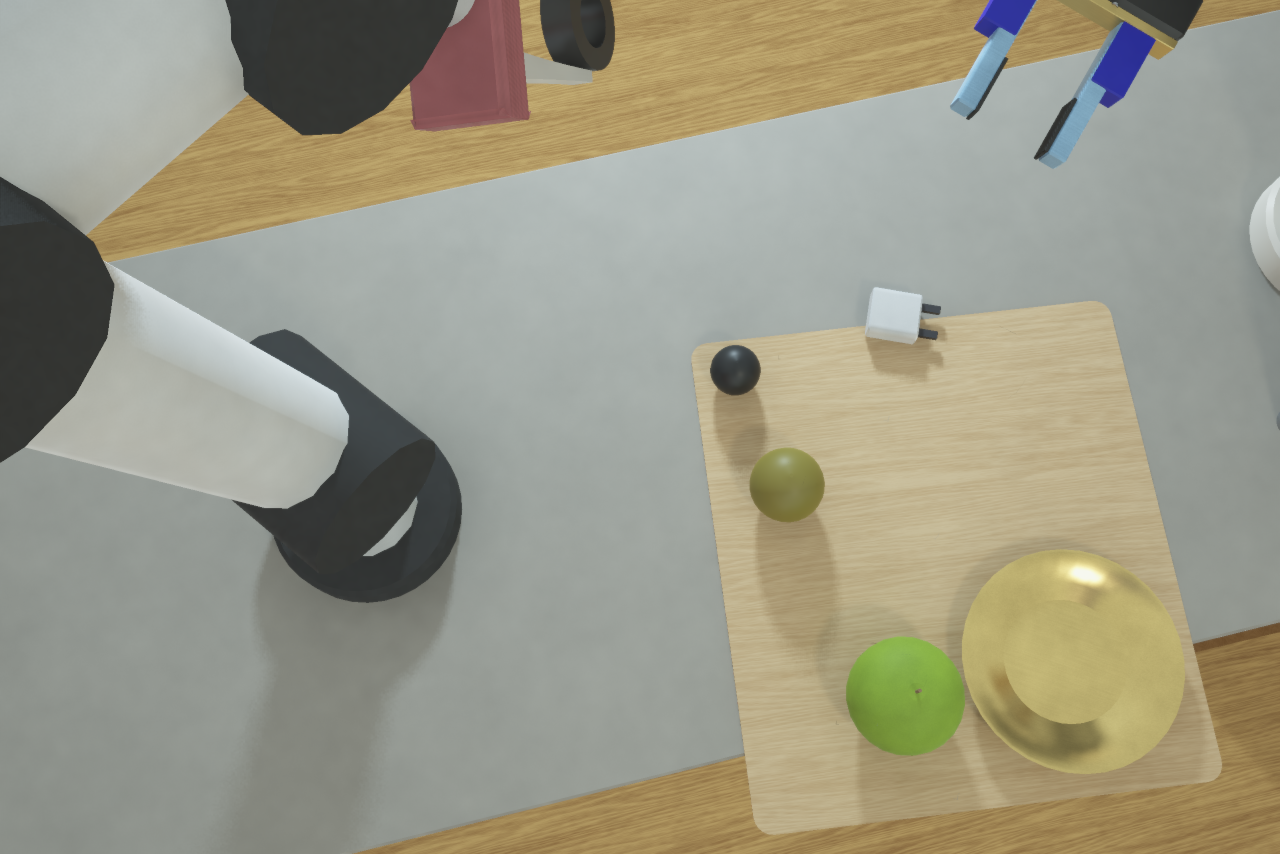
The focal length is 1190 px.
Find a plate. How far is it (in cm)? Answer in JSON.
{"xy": [1073, 661], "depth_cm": 88.3}
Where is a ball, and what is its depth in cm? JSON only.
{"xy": [735, 370], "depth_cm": 91.4}
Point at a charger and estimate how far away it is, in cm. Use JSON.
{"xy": [898, 316], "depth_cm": 94.7}
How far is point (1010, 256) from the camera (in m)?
0.98
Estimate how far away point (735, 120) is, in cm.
205.5
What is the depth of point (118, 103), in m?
0.38
